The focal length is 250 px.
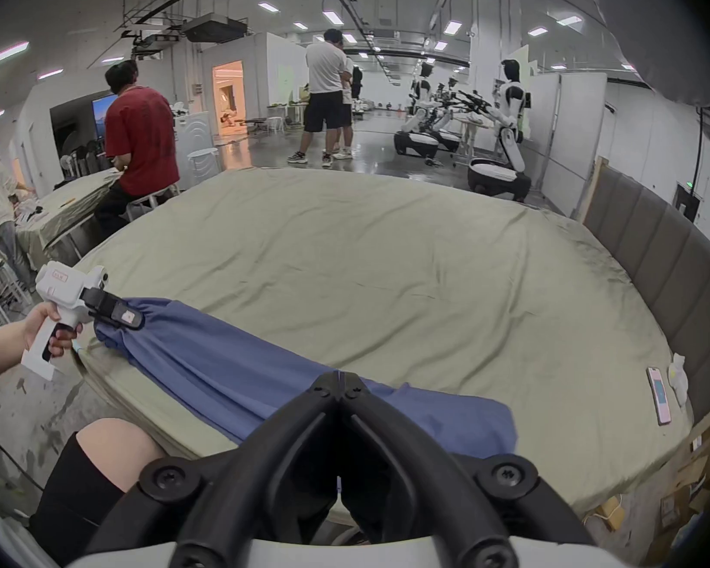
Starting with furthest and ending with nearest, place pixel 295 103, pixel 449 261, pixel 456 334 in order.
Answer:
pixel 295 103, pixel 449 261, pixel 456 334

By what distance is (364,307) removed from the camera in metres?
0.439

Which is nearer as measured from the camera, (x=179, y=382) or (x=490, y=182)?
(x=179, y=382)

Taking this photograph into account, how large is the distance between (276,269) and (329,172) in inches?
29.77

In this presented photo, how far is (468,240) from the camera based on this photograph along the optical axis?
2.157 feet

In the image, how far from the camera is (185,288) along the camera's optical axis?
0.436 metres

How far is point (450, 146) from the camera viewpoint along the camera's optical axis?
4.172 metres

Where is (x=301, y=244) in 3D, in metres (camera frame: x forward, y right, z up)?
(0.584, -0.130, 0.095)

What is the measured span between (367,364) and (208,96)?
873.0 centimetres

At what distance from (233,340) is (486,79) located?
6.590 metres

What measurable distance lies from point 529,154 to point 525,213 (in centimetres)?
318.4

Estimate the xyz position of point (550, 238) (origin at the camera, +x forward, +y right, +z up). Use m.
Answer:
(0.740, 0.743, 0.160)

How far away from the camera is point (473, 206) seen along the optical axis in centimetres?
87.0

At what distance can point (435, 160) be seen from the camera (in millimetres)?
3332

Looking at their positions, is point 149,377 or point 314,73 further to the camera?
point 314,73

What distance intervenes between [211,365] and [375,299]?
29.8 cm

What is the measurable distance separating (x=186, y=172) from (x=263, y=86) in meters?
5.341

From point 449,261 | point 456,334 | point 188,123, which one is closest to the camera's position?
point 456,334

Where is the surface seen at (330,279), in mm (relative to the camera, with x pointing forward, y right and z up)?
(492, -48, 9)

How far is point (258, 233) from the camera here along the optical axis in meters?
0.619

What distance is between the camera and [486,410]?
0.914ft

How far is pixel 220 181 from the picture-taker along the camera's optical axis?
39.46 inches

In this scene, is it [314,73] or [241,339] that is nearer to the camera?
[241,339]
